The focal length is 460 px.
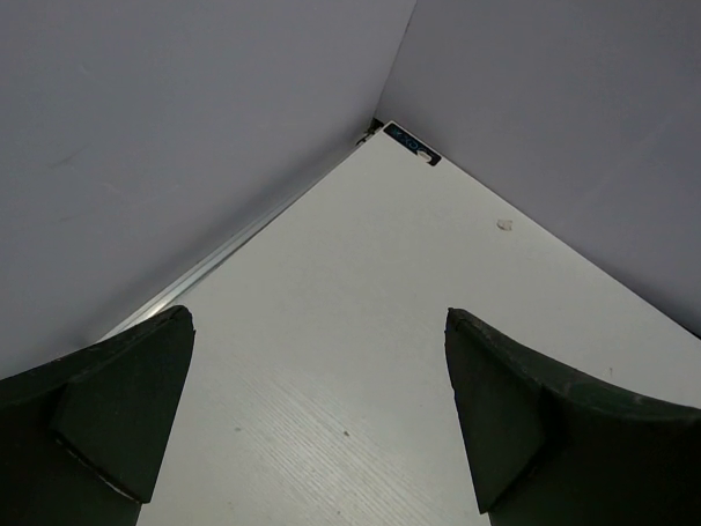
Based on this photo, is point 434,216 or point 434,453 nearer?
point 434,453

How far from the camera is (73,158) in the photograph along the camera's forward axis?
34.0 centimetres

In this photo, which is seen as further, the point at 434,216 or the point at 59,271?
the point at 434,216

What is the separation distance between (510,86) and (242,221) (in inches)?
17.15

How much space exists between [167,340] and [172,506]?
0.391 metres

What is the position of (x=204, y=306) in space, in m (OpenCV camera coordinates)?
(-0.177, 0.053, 0.541)

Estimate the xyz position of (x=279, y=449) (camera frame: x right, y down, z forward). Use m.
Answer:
(-0.076, 0.200, 0.482)

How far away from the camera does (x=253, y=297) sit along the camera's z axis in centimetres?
56.5

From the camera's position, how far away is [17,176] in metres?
0.310

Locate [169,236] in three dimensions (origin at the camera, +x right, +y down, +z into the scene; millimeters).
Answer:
(-212, -31, 523)

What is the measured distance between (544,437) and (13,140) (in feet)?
1.151

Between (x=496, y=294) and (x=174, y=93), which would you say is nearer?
(x=174, y=93)

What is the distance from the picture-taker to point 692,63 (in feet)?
1.769

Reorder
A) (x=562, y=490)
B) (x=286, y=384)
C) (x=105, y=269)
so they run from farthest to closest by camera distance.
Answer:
(x=286, y=384) → (x=105, y=269) → (x=562, y=490)

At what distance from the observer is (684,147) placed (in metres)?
0.597

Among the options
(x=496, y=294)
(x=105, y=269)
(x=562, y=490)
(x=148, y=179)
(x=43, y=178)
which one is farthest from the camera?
(x=496, y=294)

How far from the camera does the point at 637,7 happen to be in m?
0.534

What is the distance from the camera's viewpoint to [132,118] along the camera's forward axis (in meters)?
0.363

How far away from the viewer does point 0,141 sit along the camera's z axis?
11.18 inches

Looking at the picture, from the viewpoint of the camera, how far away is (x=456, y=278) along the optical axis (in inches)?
26.25

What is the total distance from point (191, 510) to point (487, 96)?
2.197ft

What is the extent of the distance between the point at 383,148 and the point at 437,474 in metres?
0.505

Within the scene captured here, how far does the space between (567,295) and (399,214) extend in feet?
0.941
